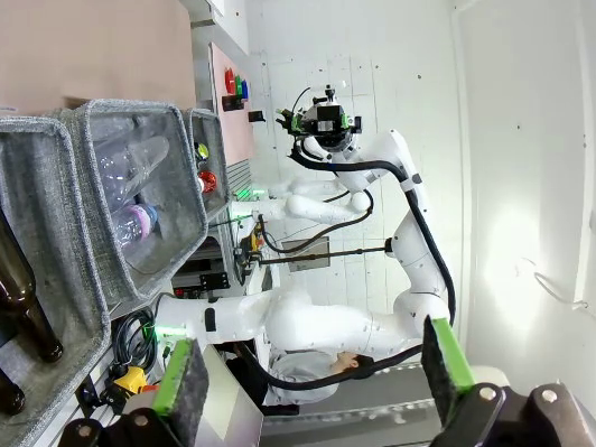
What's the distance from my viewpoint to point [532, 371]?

Looks like 2551 mm.

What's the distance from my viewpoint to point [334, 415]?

Looks like 3511 mm.

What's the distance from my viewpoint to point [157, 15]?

Looks like 760 mm.

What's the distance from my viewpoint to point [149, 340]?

Looks like 854 mm.

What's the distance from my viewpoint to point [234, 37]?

Looks like 2095 mm.

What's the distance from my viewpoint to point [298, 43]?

Looks like 3295 mm.

